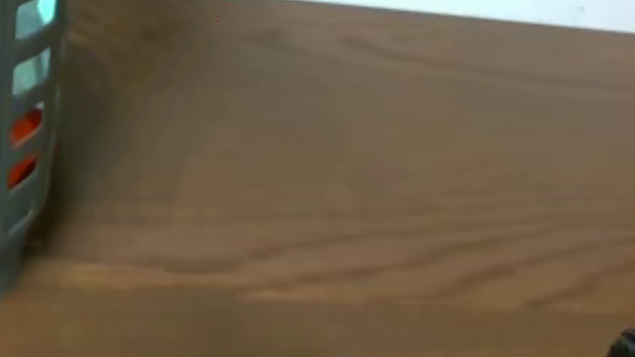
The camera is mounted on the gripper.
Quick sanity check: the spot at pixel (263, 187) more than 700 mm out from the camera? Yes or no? no
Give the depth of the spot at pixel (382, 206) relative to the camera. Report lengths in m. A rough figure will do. The camera is 0.41 m from the spot at pixel (382, 206).
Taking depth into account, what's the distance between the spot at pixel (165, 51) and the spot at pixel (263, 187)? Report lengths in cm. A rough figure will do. 16 cm or so.
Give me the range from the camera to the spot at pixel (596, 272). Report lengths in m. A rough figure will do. Its depth is about 0.40 m.
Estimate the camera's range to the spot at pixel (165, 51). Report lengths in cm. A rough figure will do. I'd estimate 50 cm.
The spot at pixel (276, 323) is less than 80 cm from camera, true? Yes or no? yes
